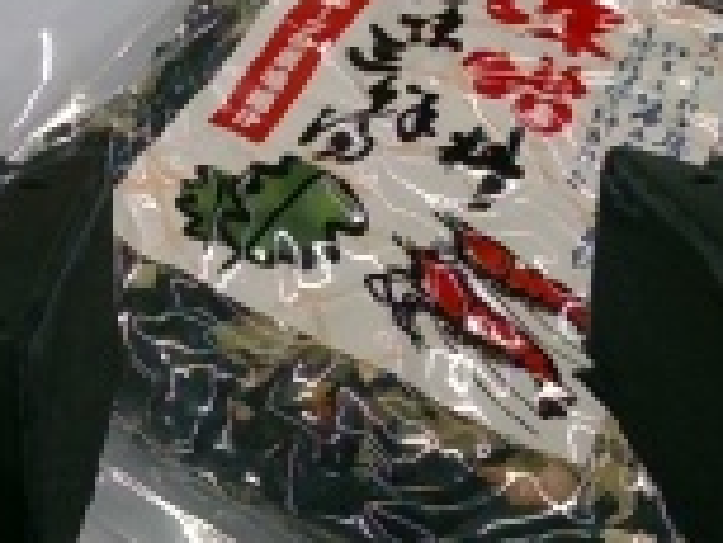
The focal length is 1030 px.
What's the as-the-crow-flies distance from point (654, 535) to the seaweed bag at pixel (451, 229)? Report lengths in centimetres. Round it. About 6 cm.
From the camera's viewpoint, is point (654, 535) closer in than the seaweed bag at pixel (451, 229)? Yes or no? yes
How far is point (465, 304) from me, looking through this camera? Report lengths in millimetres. Approximately 190 mm.
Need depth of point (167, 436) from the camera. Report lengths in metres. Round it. Somewhere near 0.17 m.
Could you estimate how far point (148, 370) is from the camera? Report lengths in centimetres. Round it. Close to 18 cm.
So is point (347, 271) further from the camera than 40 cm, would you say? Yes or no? no
